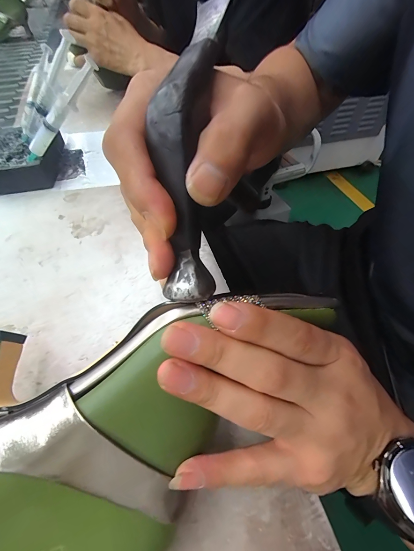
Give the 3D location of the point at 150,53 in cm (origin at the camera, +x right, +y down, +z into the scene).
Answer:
(-10.6, -41.3, 49.1)

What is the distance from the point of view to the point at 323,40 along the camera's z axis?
27.4cm

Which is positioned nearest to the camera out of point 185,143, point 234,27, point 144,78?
point 185,143

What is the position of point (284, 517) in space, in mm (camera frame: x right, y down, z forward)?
(44, 139, 152)

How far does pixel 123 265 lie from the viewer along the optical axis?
269mm

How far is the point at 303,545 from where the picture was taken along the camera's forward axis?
145mm

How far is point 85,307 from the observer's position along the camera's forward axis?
0.239 meters

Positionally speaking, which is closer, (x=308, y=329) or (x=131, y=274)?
(x=308, y=329)

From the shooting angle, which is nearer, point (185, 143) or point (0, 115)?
point (185, 143)

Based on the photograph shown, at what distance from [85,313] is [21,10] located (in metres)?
1.783

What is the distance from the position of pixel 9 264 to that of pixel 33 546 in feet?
0.775

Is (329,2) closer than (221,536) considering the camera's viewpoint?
No

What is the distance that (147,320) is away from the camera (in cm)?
14.5

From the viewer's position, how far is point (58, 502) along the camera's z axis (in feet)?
0.393

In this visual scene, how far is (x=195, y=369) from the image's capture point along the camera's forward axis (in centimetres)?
12.6

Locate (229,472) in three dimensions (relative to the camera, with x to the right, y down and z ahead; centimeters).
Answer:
(1.2, 10.0, 13.4)

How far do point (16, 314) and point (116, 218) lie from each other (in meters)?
0.143

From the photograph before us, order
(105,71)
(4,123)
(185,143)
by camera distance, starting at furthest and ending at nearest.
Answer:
(4,123), (105,71), (185,143)

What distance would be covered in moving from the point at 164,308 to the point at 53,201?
0.279 metres

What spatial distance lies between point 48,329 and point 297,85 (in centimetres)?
34.1

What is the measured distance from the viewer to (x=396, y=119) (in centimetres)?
23.1

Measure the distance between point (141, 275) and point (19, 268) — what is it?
0.407 feet

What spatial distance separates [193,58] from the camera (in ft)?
0.416
